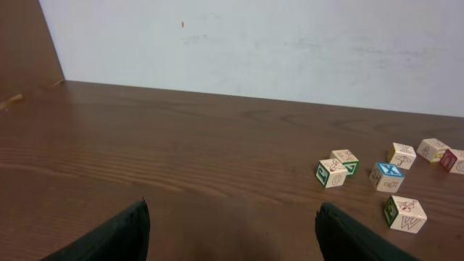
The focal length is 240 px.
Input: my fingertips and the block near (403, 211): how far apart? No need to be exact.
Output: 0.28 m
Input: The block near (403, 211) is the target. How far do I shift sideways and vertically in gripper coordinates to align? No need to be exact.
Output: right: 0.20 m, then down: 0.13 m
